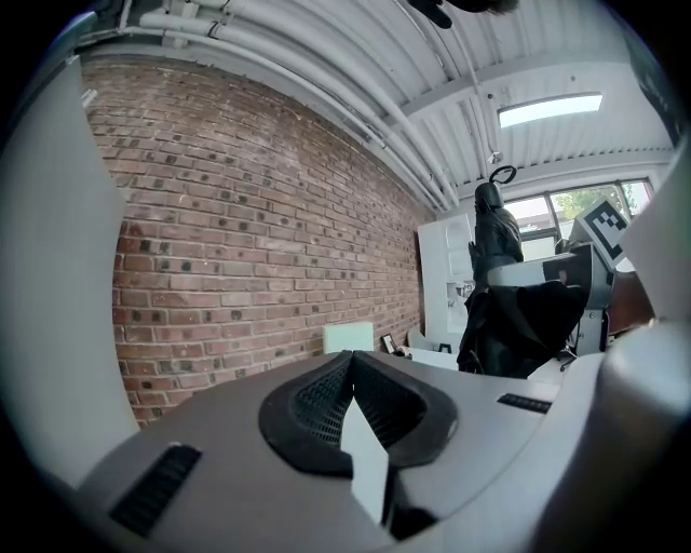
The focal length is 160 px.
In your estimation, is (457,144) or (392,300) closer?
(392,300)

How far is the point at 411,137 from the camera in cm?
114.5

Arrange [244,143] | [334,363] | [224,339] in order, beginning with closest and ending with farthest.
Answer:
[334,363], [224,339], [244,143]

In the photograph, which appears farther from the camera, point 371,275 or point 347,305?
point 371,275

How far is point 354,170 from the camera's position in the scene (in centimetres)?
114.5

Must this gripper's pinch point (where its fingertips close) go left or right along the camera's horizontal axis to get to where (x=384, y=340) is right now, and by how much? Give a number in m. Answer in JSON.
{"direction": "right", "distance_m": 0.250}

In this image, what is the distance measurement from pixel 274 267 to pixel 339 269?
37.9cm

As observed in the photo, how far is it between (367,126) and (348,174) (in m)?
0.517

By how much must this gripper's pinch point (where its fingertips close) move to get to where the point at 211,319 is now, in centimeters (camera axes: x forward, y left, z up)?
(36.3, 50.5, -10.7)

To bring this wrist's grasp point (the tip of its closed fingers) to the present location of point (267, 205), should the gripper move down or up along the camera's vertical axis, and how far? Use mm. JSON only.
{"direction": "up", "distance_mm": 364}

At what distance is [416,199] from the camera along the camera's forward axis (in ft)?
6.797

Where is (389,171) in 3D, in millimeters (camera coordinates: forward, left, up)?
(1588, -427, 1127)

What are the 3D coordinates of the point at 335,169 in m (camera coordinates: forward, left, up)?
(0.994, 0.099, 0.714)

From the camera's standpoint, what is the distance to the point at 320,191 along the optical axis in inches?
34.85

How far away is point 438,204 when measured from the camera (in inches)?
94.08

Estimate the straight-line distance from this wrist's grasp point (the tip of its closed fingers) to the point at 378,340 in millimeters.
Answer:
1130

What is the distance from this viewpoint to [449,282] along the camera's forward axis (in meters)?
1.500

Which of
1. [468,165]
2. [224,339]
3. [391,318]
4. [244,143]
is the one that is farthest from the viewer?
[468,165]

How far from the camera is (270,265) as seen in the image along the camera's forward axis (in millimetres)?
658

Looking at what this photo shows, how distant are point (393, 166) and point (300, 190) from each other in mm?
1337

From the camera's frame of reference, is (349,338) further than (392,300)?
No

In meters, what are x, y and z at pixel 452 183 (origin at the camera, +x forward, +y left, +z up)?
(2.358, -1.789, 1.592)

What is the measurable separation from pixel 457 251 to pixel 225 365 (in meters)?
1.911

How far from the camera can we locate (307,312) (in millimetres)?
763

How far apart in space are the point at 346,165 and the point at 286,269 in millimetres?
898

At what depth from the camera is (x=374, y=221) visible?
1242 millimetres

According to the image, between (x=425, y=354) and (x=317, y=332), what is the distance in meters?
0.814
